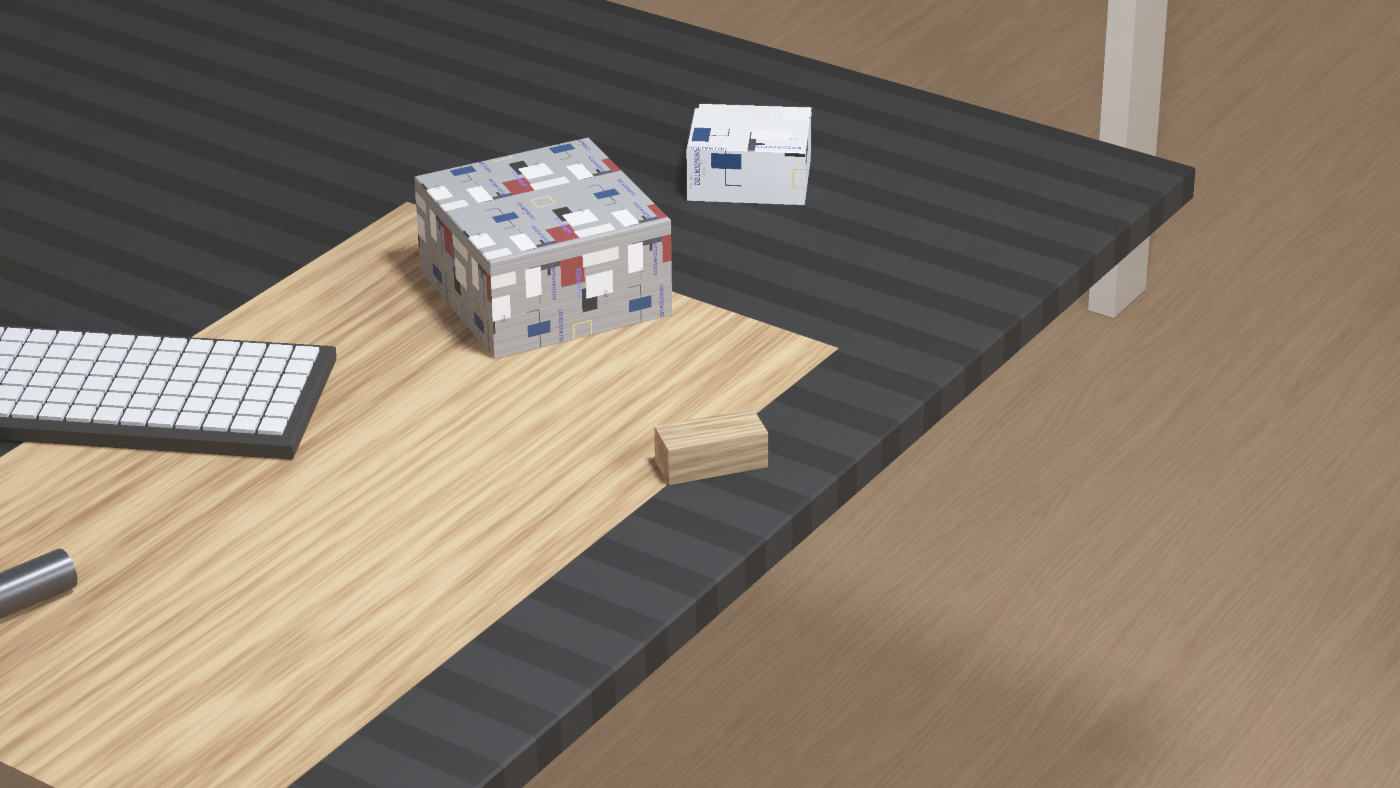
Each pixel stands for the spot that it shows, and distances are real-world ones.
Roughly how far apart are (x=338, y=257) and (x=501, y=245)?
197 millimetres

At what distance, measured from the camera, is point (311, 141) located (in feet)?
8.458

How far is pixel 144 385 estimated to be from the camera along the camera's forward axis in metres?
2.231

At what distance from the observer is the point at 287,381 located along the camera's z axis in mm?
2235

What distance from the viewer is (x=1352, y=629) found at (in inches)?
137.12

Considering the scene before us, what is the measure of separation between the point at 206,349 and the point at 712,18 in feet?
8.535

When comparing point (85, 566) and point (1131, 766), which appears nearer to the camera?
point (85, 566)

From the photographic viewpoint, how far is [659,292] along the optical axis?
7.633 feet

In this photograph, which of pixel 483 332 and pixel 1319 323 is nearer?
pixel 483 332

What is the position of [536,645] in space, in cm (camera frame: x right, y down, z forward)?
(-10.1, 15.5, 200.1)

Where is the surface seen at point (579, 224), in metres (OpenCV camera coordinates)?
(-0.085, -0.120, 2.294)

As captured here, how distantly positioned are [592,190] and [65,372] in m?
0.395

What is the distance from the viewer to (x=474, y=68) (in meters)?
2.688

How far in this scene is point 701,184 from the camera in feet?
8.137

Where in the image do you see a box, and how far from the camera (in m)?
(543, 247), 2.266 m

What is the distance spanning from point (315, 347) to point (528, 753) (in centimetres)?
46.0

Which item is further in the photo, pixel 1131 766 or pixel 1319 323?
pixel 1319 323

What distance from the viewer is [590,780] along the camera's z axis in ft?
10.733
